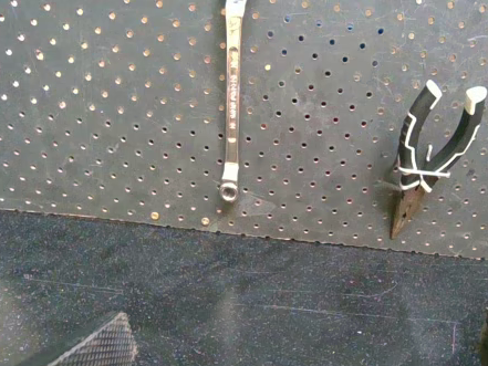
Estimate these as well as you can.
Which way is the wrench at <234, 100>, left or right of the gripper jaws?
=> left
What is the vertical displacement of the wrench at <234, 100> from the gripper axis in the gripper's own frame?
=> up by 13 mm
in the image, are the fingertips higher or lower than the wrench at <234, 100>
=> lower
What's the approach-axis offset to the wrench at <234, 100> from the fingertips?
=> 243 mm
